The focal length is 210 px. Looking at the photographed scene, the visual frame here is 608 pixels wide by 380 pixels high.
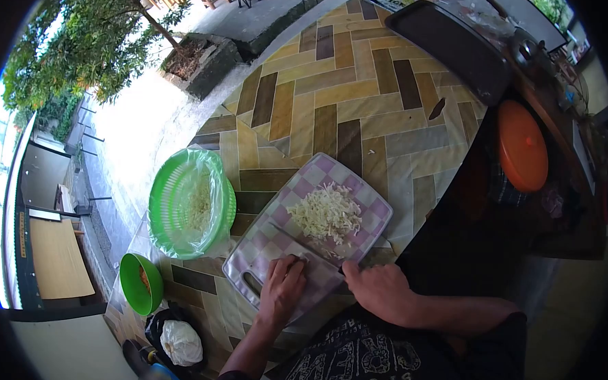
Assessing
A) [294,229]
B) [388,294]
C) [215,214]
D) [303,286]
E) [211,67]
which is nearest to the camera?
[388,294]

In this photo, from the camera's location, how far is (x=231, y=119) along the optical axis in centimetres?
52.5

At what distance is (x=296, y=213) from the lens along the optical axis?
421 millimetres

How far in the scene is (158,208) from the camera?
40.2 centimetres

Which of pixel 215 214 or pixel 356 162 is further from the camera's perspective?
pixel 356 162

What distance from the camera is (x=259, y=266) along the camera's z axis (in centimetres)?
42.6

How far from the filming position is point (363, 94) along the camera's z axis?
0.463m

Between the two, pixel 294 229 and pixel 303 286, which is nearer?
pixel 303 286

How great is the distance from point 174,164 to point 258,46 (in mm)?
2113

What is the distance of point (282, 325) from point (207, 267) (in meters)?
0.246

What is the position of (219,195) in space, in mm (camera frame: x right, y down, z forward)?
(-149, 10, 348)

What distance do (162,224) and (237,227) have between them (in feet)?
0.609

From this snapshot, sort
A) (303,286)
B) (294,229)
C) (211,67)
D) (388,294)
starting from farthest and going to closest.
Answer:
(211,67)
(294,229)
(303,286)
(388,294)

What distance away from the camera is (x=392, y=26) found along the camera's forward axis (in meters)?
0.466

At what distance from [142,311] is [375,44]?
3.511 ft

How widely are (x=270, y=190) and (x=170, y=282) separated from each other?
0.413 m

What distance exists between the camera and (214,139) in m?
0.524

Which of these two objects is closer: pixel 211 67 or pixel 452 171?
pixel 452 171

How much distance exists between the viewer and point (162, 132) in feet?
6.636

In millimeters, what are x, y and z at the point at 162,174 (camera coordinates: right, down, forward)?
(-324, -34, 403)

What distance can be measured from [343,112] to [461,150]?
0.990ft

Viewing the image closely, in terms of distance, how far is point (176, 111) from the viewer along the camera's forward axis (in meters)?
1.988

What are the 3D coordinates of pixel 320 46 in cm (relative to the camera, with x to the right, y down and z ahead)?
(4.8, -42.2, 51.6)
